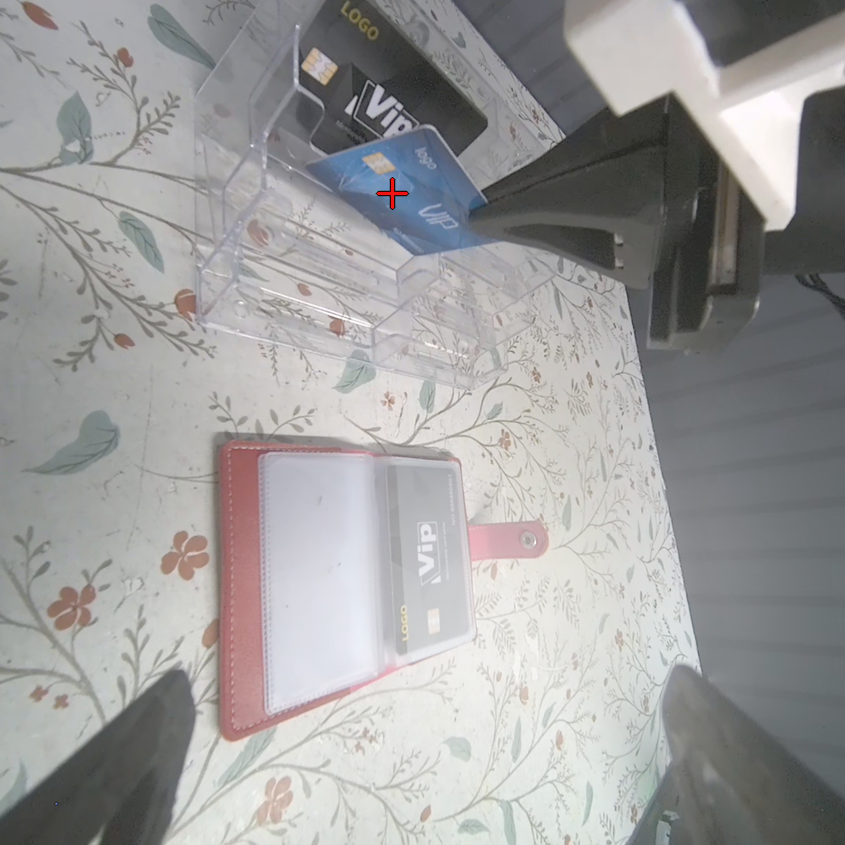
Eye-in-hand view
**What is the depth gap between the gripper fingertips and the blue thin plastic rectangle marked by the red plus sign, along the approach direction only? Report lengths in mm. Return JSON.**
{"answer_mm": 147}

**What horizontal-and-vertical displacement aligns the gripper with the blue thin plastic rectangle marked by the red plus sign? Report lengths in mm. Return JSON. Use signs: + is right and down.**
{"right_mm": -13, "down_mm": -79}

